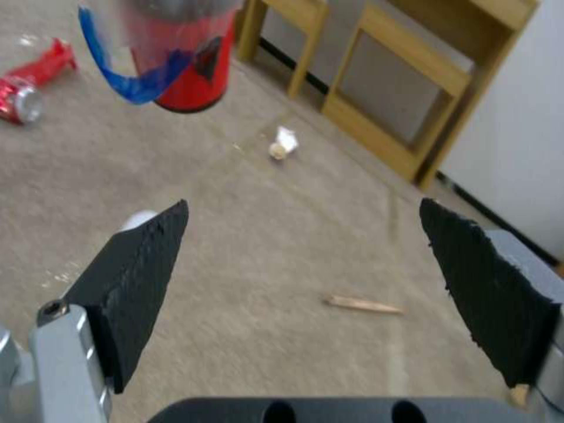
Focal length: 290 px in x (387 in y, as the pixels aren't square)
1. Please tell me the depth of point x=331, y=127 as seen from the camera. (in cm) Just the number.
160.2
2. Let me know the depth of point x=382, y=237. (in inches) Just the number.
39.6
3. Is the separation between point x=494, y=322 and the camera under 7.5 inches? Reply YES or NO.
YES
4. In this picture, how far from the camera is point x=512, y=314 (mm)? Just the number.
81
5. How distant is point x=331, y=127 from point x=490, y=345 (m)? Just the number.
1.573
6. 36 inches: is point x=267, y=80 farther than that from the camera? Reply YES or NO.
YES
